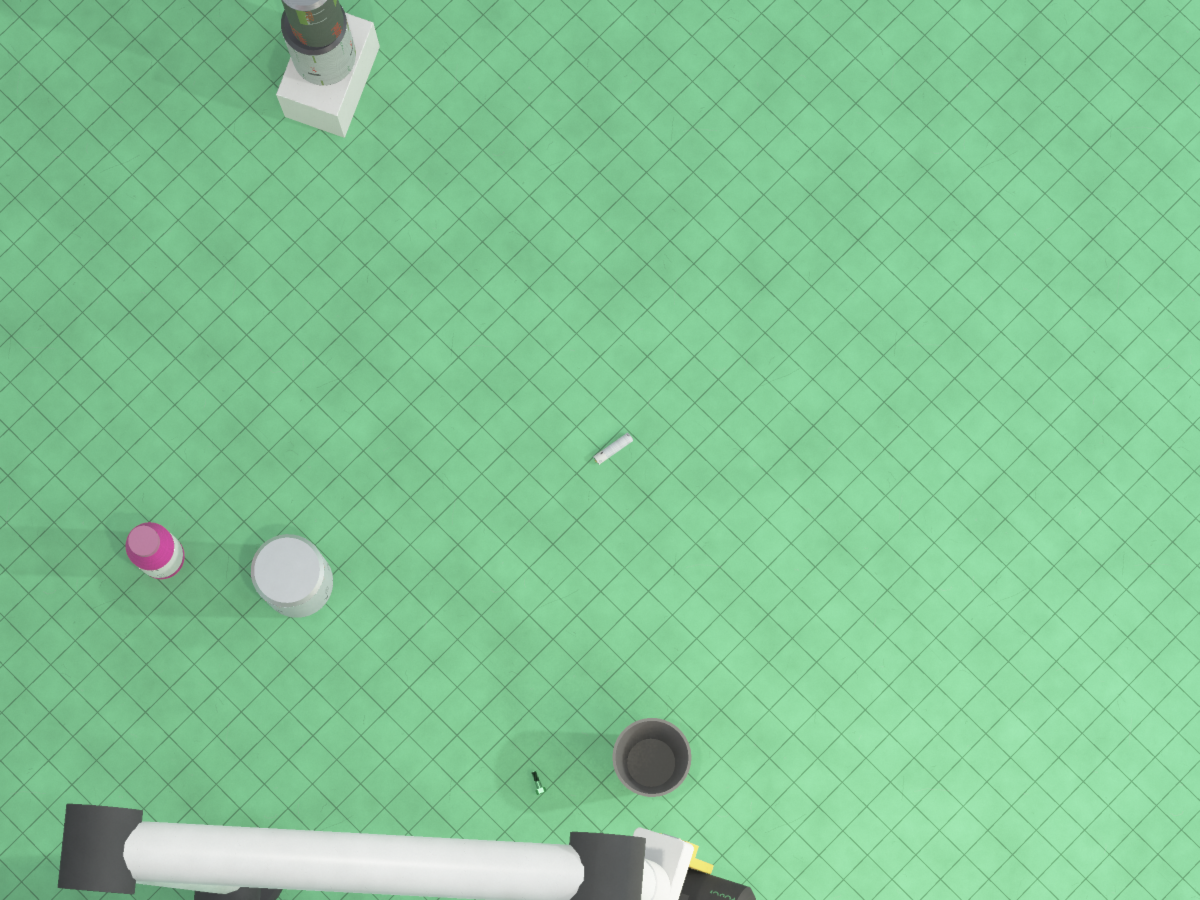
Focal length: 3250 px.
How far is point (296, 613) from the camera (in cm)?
332.1
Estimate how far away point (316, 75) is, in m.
3.32
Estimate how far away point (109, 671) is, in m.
3.36
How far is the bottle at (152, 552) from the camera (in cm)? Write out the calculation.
Actual span ~ 4.7 cm
Edges: (138, 567), (171, 534)
Apparent span = sqrt((171 - 138)**2 + (567 - 534)**2) = 47 px
Distance = focal length * actual span / apparent span = 3250 * 4.7 / 47 = 325.0 cm
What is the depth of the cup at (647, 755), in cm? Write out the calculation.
Actual span ~ 7.8 cm
Edges: (617, 740), (686, 774)
Apparent span = sqrt((686 - 617)**2 + (774 - 740)**2) = 77 px
Distance = focal length * actual span / apparent span = 3250 * 7.8 / 77 = 329.2 cm
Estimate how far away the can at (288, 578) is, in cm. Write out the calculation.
Actual span ~ 7.2 cm
Edges: (266, 601), (317, 550)
Apparent span = sqrt((317 - 266)**2 + (601 - 550)**2) = 72 px
Distance = focal length * actual span / apparent span = 3250 * 7.2 / 72 = 325.0 cm
